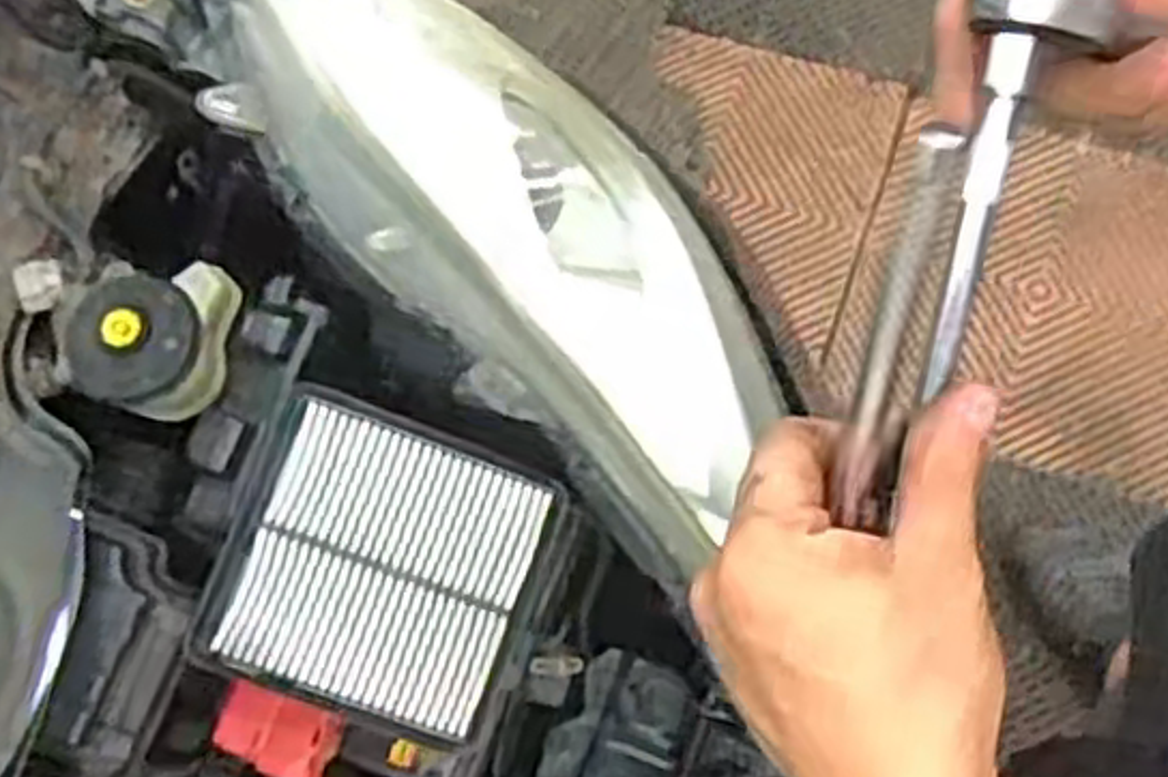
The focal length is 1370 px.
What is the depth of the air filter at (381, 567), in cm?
75.6
